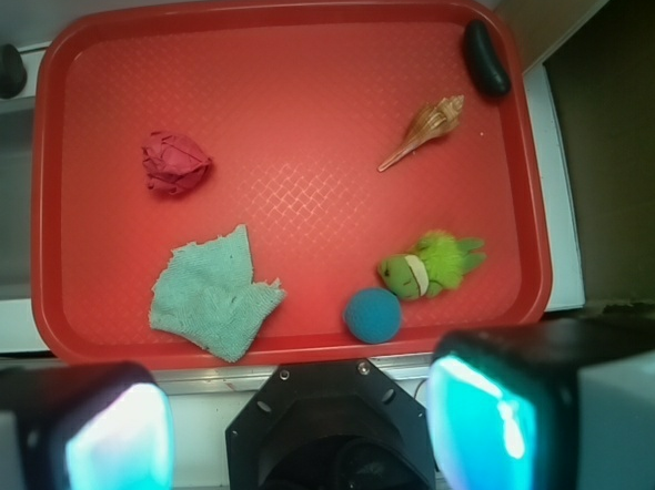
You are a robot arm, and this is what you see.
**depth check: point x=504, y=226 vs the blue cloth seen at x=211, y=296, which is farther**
point x=504, y=226

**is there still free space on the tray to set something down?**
Yes, there's plenty of open surface on the tray.

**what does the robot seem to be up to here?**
Probably picking up loose objects

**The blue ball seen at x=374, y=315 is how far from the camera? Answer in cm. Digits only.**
26.6

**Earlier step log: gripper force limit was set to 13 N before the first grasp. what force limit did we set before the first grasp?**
13 N

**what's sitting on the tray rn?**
A crumpled reddish-pink thing, a spiral shell, a dark elongated object, a teal cloth, a blue ball and a green fuzzy toy.

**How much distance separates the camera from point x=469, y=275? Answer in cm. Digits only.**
30.1

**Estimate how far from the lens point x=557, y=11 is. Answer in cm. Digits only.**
27.0

